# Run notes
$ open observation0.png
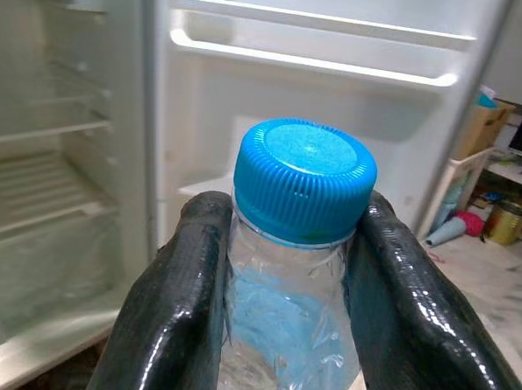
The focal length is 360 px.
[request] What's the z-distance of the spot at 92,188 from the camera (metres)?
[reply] 0.726 metres
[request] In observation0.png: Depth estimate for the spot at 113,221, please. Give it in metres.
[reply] 0.719 metres
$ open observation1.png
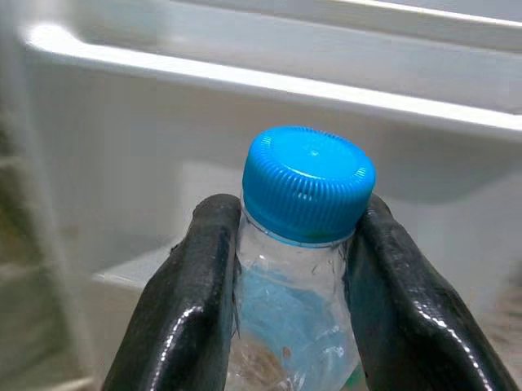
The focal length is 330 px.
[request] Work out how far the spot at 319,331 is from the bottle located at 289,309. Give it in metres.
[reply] 0.013 metres
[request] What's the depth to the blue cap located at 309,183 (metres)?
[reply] 0.069 metres
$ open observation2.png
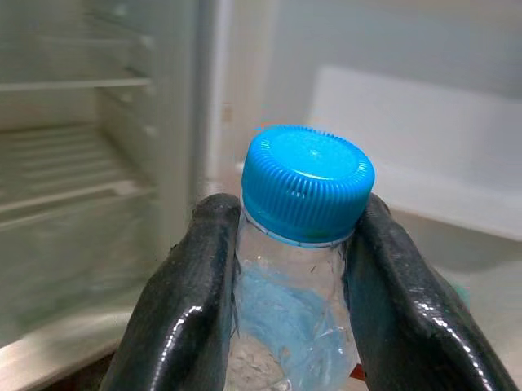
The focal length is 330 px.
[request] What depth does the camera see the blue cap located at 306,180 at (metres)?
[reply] 0.069 metres
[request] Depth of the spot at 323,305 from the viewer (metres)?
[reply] 0.091 metres
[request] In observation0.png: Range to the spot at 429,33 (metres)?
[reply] 0.366 metres
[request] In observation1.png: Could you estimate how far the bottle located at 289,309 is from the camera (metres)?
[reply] 0.091 metres
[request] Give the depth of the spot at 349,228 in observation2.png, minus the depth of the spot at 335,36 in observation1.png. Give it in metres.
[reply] -0.093 metres
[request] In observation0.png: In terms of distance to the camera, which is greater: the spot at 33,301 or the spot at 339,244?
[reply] the spot at 33,301
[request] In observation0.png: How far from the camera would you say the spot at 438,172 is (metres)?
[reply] 0.420 metres
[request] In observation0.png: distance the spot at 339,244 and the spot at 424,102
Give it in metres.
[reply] 0.413 metres
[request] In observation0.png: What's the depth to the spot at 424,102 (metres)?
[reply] 0.430 metres
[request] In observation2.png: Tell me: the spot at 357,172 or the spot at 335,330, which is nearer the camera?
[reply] the spot at 357,172
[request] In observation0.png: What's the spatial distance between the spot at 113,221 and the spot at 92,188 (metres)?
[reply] 0.083 metres
